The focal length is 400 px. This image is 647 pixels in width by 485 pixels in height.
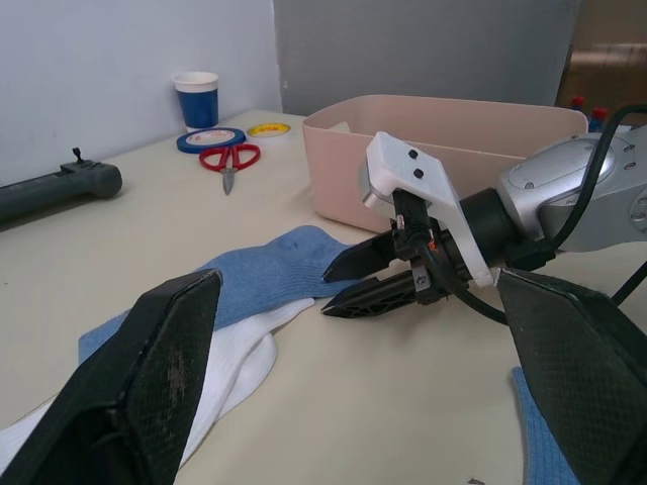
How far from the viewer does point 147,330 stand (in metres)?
0.067

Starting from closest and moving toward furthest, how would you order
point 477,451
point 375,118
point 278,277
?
point 477,451, point 278,277, point 375,118

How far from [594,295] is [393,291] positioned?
189mm

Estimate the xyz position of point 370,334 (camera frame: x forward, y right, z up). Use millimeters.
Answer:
(269, 31, -62)

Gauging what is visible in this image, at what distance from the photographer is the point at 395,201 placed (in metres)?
0.221

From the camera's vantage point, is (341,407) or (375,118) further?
(375,118)

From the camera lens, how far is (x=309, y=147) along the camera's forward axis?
39.1cm

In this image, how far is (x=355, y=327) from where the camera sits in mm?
276

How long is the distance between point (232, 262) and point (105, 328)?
0.336 feet

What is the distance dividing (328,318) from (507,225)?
5.27 inches

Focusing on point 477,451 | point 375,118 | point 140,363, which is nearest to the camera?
point 140,363

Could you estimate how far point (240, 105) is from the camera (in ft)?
2.701

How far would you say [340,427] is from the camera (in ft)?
0.695

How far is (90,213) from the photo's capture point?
18.07 inches

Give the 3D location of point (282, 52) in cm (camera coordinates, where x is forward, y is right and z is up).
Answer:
(85.2, -8.8, 40.9)

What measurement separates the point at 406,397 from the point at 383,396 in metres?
0.013

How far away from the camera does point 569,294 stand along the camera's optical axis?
2.90 inches

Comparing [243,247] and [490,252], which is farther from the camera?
[243,247]

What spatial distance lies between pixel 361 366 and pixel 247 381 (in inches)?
2.75

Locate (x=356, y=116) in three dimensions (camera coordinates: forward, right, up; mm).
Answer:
(495, 40, 157)

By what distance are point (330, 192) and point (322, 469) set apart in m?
0.265

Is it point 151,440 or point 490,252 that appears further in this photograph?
point 490,252

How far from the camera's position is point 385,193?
0.732 ft
